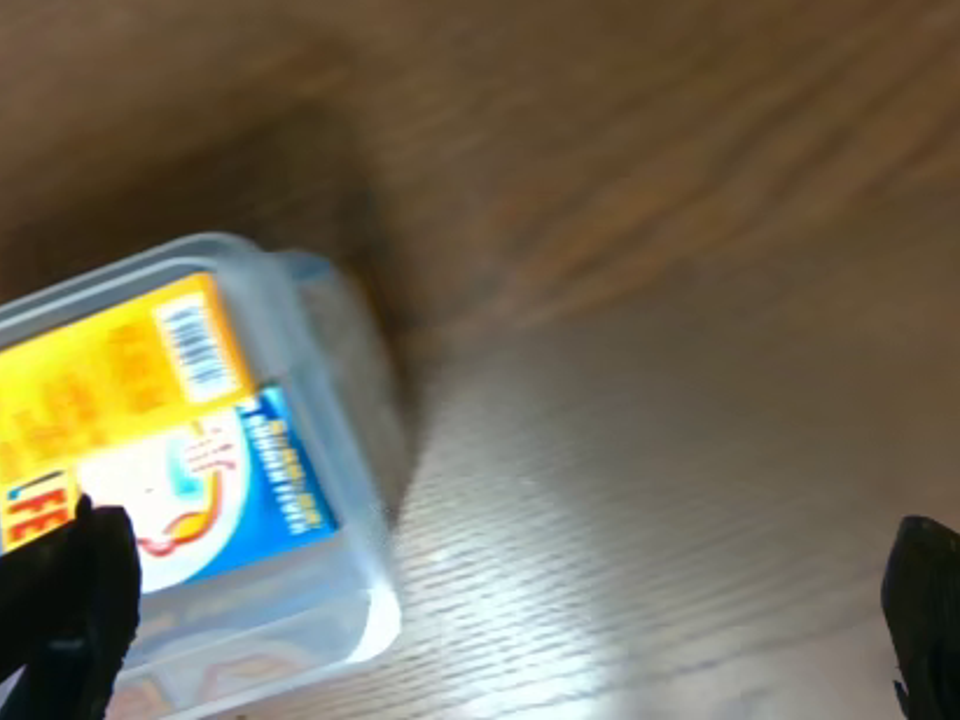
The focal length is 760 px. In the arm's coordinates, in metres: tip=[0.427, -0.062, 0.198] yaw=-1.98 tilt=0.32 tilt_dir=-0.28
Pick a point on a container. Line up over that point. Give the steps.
Container: at (171, 384)
Where the gripper would land: (536, 328)
Gap right in the image ≈ -0.102 m
Gap up in the image ≈ -0.004 m
Image right, in the arm's axes = (cos(yaw), sin(yaw)) = (cos(-1.98), sin(-1.98)) = (-0.398, -0.917)
Image up, in the arm's axes = (-sin(yaw), cos(yaw)) = (0.917, -0.398)
Move = gap right × image right + gap up × image up = -0.102 × (-0.398, -0.917) + (-0.004) × (0.917, -0.398) = (0.037, 0.095) m
New position = tip + move = (0.427, -0.062) + (0.037, 0.095) = (0.464, 0.033) m
Length of the move = √(0.037² + 0.095²) = 0.102 m
Lined up before the move (within 0.02 m)? 0.102 ≥ 0.02, so no
